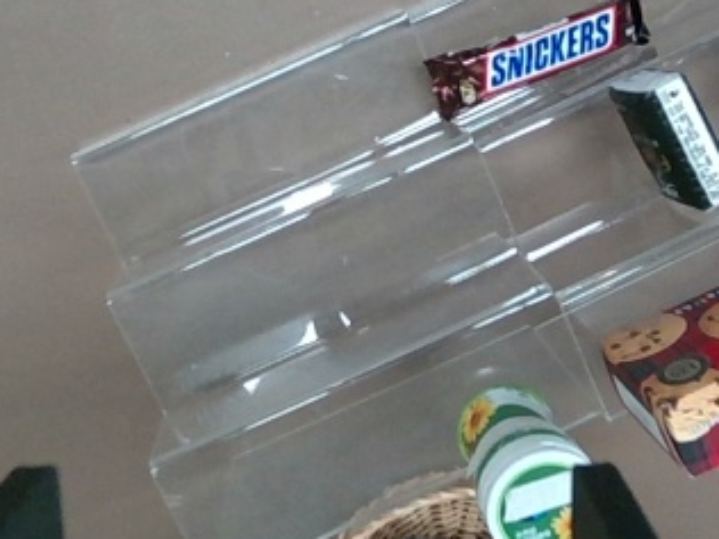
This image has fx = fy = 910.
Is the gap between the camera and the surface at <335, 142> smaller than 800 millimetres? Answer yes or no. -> yes
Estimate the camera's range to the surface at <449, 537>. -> 610 millimetres
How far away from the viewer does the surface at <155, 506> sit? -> 629 millimetres
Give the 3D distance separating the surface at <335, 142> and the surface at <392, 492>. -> 216 millimetres
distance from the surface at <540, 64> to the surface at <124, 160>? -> 264 millimetres
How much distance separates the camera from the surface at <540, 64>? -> 505 millimetres
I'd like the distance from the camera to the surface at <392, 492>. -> 555 millimetres
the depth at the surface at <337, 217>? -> 580 millimetres
